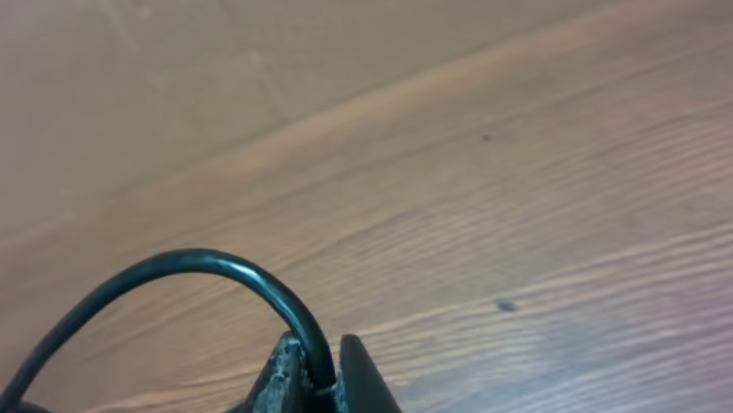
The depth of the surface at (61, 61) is 58 cm.
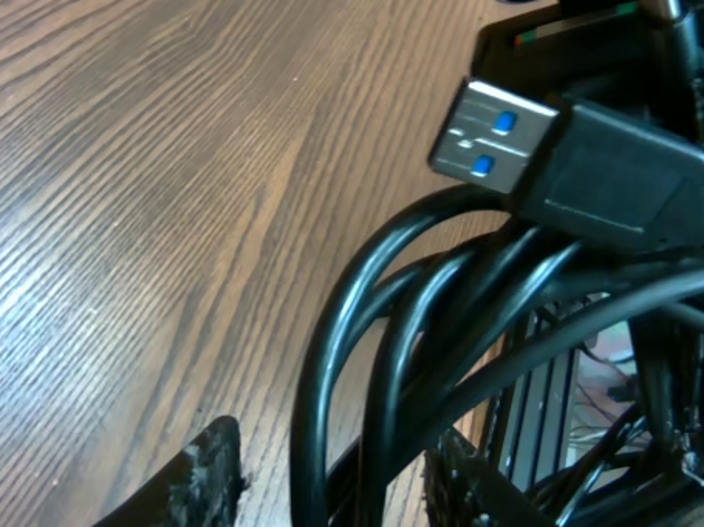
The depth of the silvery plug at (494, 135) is 9 cm.
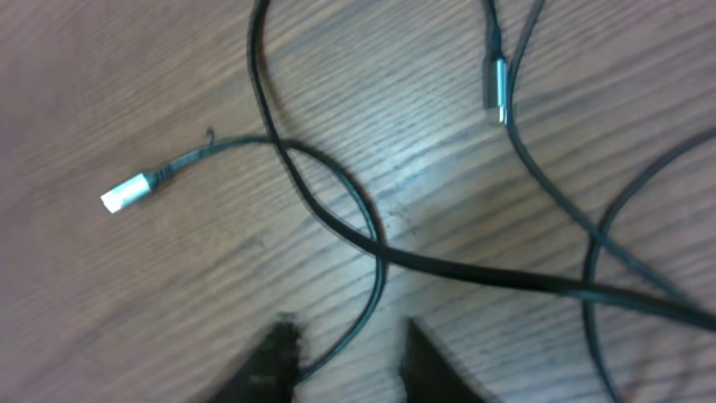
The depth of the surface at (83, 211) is 24 cm.
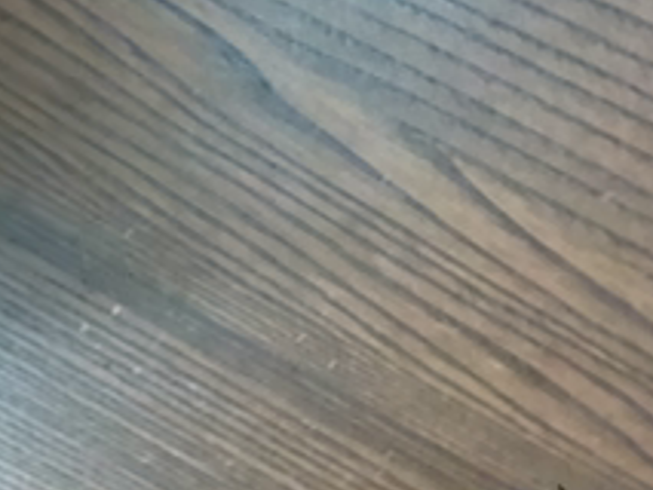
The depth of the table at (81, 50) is 25 cm.
